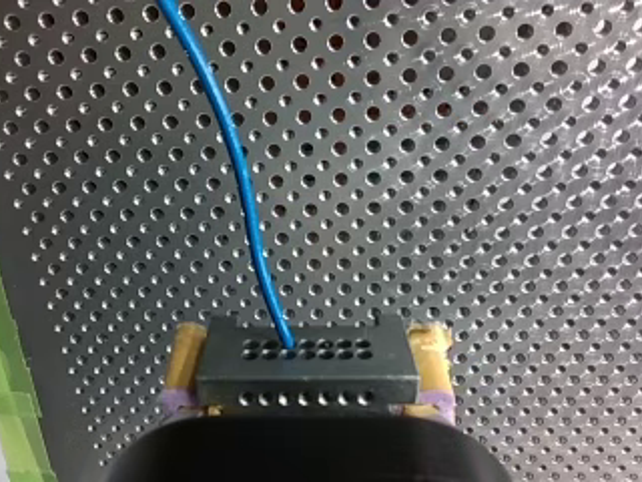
Tell me how far it is between the perforated table at (526, 201) and the spot at (255, 101). (Unit: cm) Leave out the unit.
Answer:
17.4
How much distance separates the camera from the spot at (255, 101) (cm)? Leave out the unit.
Answer:
35.5
Tell me the distance from the viewpoint to the spot at (169, 328). (Unit: cm) Leave out the unit.
Answer:
43.5
Let me check the distance from the spot at (610, 356) to the spot at (169, 328). (Unit: cm) Leave out the unit.
Answer:
31.4
Between the spot at (610, 356) and the perforated table at (526, 201), which is further from where the shot was taken?
Answer:
spot at (610, 356)
